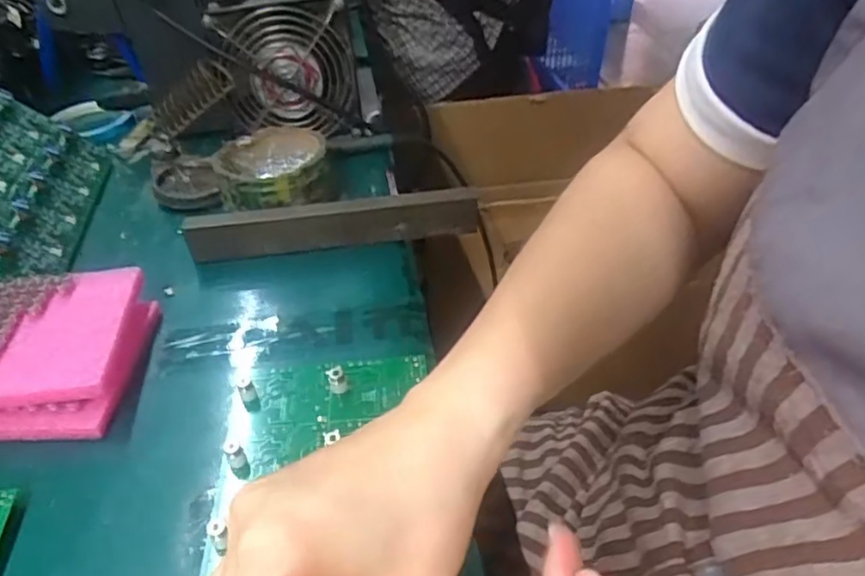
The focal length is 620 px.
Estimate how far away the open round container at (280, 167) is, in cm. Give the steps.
Endpoints: (213, 166), (330, 166)
Real span: about 9.3 cm
Apparent span = 330 - 213 = 117 px
Distance from the camera = focal length * real span / apparent span = 620 * 9.3 / 117 = 49.3 cm
